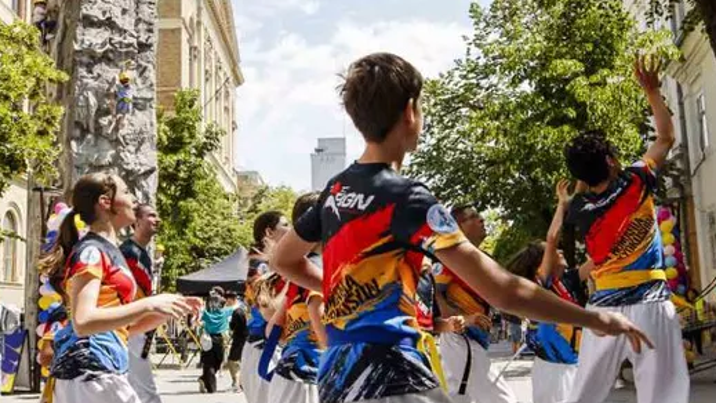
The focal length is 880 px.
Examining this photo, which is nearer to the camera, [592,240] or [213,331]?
[592,240]

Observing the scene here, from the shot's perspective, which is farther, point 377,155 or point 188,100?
point 188,100

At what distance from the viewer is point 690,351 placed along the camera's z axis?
15.2 metres

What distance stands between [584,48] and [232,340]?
12007 millimetres

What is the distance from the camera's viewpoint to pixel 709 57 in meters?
21.8

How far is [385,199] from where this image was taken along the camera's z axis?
258 centimetres

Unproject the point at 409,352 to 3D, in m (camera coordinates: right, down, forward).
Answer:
(0.15, 0.44, 2.55)

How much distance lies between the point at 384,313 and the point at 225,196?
127 ft

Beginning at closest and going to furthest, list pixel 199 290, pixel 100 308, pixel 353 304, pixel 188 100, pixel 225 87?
pixel 353 304 < pixel 100 308 < pixel 199 290 < pixel 188 100 < pixel 225 87

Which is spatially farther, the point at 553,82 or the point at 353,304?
the point at 553,82

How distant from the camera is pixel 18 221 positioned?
109 ft

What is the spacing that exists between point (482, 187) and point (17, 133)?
13170 mm

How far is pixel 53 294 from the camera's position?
4.33m

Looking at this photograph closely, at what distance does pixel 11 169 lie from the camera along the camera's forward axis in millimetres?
15269

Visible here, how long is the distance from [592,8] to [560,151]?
1097cm

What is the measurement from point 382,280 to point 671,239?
625cm

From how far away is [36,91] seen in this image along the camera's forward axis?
54.0ft

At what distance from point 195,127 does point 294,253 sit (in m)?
34.0

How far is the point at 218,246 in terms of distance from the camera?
38.3 metres

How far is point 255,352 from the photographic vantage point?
627cm

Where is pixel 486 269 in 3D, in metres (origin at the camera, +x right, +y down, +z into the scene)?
(0.36, 0.19, 2.43)

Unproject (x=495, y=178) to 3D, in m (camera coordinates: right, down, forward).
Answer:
(3.85, -0.63, 24.05)

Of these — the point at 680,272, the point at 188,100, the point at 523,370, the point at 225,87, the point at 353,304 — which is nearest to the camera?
the point at 353,304
